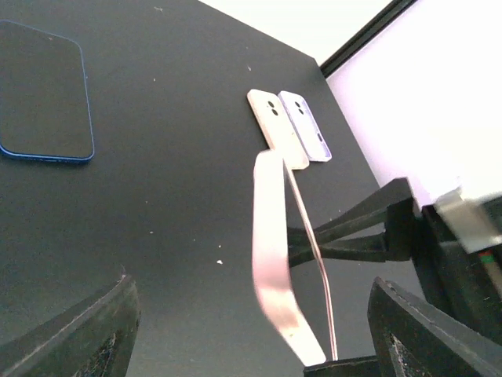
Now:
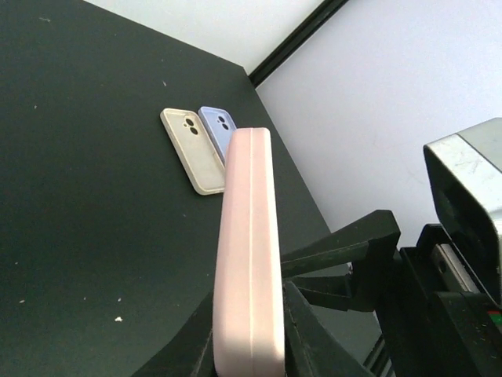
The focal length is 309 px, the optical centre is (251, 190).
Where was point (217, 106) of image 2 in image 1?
[294, 91]
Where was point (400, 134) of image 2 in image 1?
[480, 125]
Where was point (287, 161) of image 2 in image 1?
[356, 149]
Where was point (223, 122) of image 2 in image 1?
[298, 107]
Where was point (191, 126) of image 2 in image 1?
[272, 108]
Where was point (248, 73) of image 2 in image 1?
[319, 64]
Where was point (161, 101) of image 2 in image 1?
[247, 84]
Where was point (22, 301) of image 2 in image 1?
[151, 232]
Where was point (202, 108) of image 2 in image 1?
[282, 93]
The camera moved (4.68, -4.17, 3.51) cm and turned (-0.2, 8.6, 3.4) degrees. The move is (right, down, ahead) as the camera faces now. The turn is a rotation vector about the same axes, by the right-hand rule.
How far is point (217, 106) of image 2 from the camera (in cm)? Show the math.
In image 1: (294, 91)
Lens distortion: small
Without the rotation = (294, 91) rotated by (0.2, -8.6, -3.4) degrees = (241, 90)
Parallax in x = 241 − 217 = 24 px
Pixels from centre = 241 − 251 = -10 px
Depth = (focal length × move right − pixels from centre × move ahead) ÷ parallax = (309 × 4.68 − (-10) × 3.51) ÷ 24 = (1446.12 − (-35.1)) ÷ 24 = 1481.22 ÷ 24 = 61.7 cm
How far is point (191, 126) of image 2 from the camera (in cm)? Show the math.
In image 1: (272, 108)
Lens distortion: small
Without the rotation = (272, 108) rotated by (0.2, -8.6, -3.4) degrees = (221, 107)
Parallax in x = 221 − 191 = 30 px
Pixels from centre = 221 − 251 = -30 px
Depth = (focal length × move right − pixels from centre × move ahead) ÷ parallax = (309 × 4.68 − (-30) × 3.51) ÷ 30 = (1446.12 − (-105.3)) ÷ 30 = 1551.42 ÷ 30 = 51.7 cm
